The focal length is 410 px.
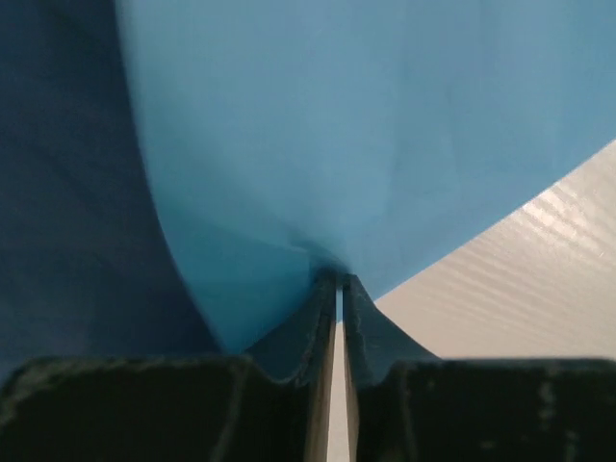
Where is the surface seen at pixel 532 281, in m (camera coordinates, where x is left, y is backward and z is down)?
(-0.097, -0.170, 0.022)

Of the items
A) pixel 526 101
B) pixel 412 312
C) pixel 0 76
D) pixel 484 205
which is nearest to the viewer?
pixel 0 76

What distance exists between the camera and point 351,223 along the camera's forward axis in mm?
136

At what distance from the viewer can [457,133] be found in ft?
0.41

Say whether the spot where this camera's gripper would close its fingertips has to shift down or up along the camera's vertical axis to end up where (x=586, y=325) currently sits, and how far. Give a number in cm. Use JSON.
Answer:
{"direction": "down", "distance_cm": 2.9}

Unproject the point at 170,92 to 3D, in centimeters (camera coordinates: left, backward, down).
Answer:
(3.4, -10.7, -3.5)

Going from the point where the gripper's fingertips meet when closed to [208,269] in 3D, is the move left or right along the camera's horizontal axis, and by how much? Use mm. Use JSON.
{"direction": "left", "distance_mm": 43}

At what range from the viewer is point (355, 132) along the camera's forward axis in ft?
0.39

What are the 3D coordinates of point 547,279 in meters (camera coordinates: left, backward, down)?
(-0.104, -0.171, 0.021)

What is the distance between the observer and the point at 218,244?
134mm

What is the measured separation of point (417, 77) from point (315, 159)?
0.04 m

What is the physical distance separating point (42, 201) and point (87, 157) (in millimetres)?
19

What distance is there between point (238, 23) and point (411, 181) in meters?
0.07

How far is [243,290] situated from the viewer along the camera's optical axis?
14.5cm

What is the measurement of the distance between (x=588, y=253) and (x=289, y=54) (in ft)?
0.49

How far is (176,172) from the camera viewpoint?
11.9 centimetres

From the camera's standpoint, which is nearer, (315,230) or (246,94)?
(246,94)

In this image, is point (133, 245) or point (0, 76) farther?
point (133, 245)

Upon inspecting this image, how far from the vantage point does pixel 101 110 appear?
0.11 m

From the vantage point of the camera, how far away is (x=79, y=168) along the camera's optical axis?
114mm

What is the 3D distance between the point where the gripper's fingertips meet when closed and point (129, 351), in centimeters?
7.8

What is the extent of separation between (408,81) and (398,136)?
0.02 metres

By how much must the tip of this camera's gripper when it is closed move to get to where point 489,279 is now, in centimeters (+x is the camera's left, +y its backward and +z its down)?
(-6.4, -1.5, 0.2)

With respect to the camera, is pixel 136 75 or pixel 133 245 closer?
pixel 136 75

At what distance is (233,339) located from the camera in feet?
0.52

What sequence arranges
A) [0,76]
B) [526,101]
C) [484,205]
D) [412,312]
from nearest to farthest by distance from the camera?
[0,76]
[526,101]
[484,205]
[412,312]
